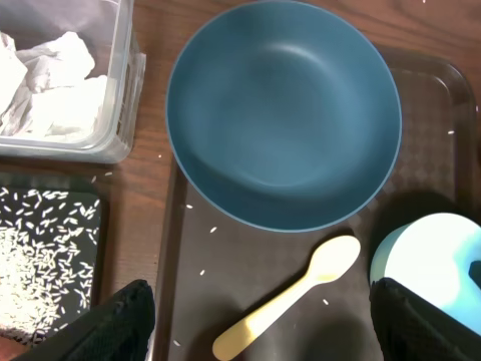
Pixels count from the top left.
1. Left or right: which way must the jaws travel to line up with the yellow spoon?
right
2. Hey, is the dark brown serving tray at (252, 260) within 84 mm of your fingertips right now? Write 1 for yes and 0 for no.
0
3. Please estimate how far the yellow spoon lies ahead of the gripper tips along its pointing axis. I need it in mm.
173
